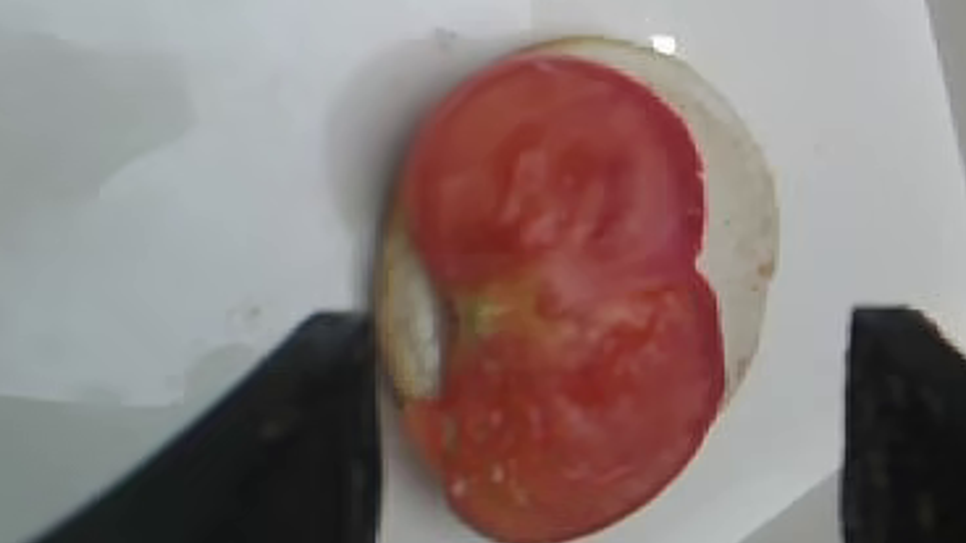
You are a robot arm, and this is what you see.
Edge to edge, the red tomato slice @ (565, 421) spans 6 centimeters.
